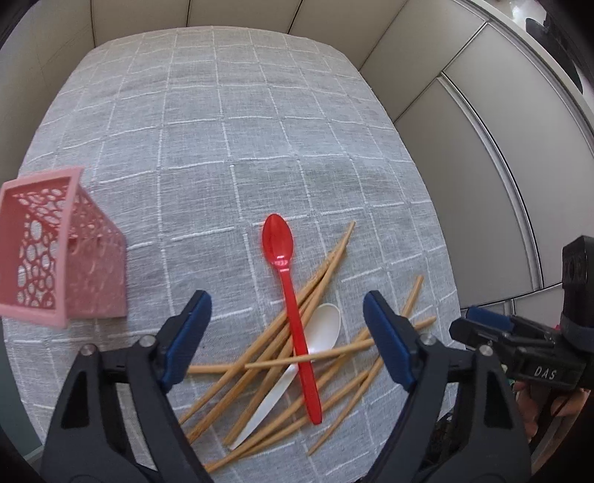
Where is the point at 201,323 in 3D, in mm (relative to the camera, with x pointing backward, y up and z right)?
(-84, -37, -35)

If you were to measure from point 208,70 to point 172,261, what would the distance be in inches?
10.79

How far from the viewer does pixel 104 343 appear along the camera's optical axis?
0.408ft

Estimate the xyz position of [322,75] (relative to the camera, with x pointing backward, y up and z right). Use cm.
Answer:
(-33.0, 27.9, 6.5)

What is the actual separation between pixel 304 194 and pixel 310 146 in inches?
2.73

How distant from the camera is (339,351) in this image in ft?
0.546

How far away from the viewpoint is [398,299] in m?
0.224

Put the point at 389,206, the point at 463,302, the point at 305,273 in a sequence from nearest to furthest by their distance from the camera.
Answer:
the point at 305,273
the point at 389,206
the point at 463,302

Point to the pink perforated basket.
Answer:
(55, 248)

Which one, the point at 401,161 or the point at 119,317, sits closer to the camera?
the point at 119,317

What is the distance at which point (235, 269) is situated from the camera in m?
0.183

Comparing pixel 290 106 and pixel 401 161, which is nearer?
pixel 290 106

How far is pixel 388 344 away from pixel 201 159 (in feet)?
0.699

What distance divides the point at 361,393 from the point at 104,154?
0.354 m

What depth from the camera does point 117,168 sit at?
17.4 centimetres

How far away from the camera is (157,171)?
18.6 cm

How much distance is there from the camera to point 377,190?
0.859 ft

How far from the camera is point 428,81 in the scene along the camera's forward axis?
541 millimetres
